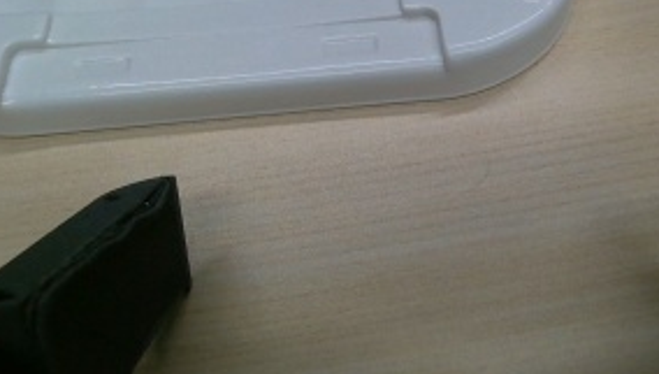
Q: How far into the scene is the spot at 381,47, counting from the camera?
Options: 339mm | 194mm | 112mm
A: 112mm
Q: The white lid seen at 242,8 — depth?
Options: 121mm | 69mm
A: 121mm
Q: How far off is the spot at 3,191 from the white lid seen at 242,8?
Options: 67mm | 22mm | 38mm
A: 67mm
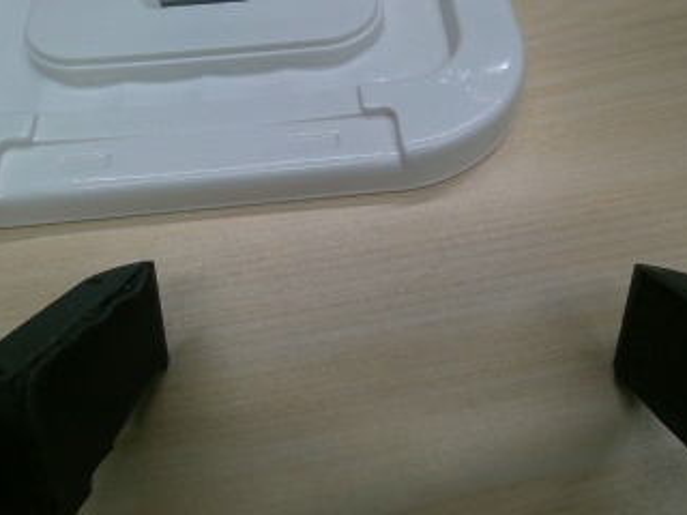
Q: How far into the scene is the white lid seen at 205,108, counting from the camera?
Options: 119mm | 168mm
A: 119mm
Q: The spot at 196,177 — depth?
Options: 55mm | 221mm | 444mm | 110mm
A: 110mm
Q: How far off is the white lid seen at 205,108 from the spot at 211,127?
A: 8mm.
